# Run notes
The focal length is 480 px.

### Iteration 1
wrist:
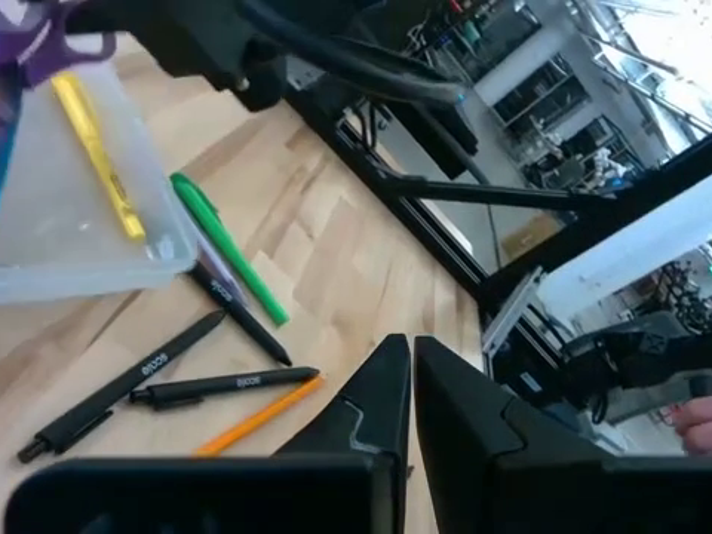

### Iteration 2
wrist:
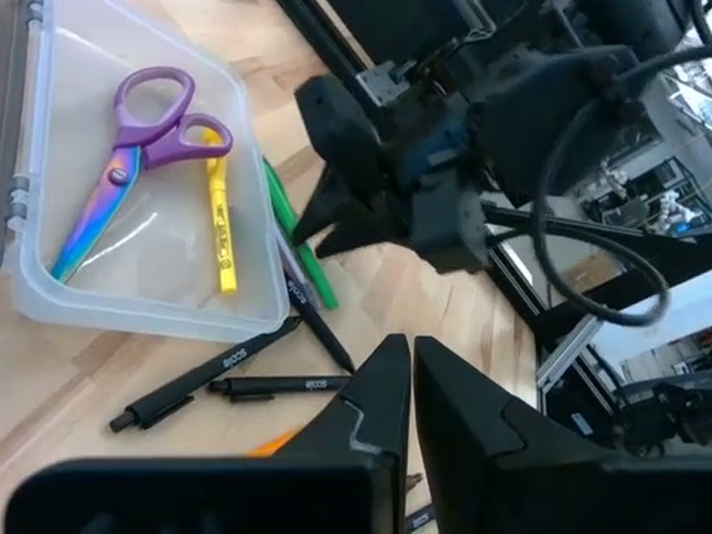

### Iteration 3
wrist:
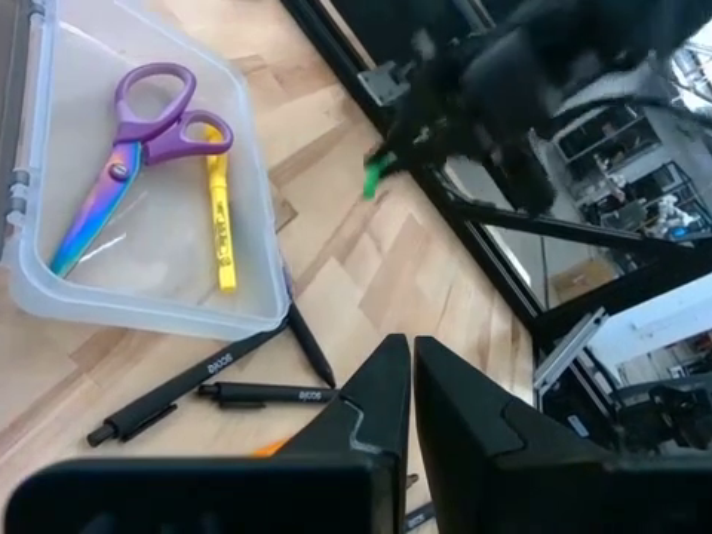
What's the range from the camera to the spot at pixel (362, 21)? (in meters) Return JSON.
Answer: {"result_m": 0.732}
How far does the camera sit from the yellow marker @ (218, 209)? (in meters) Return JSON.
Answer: {"result_m": 0.321}
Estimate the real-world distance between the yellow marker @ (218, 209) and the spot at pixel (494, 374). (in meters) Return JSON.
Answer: {"result_m": 0.374}
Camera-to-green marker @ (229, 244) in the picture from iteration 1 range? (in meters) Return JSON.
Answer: {"result_m": 0.366}
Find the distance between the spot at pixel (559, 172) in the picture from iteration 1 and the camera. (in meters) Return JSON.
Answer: {"result_m": 4.599}
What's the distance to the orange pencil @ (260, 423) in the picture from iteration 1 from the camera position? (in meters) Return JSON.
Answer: {"result_m": 0.294}
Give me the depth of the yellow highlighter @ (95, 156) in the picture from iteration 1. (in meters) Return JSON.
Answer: {"result_m": 0.319}
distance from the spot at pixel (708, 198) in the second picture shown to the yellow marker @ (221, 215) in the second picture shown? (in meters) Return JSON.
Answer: {"result_m": 4.324}
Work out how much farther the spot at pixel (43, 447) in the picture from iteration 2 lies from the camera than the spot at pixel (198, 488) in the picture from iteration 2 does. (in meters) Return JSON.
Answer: {"result_m": 0.154}
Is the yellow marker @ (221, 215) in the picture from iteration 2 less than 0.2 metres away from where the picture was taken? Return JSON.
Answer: {"result": false}
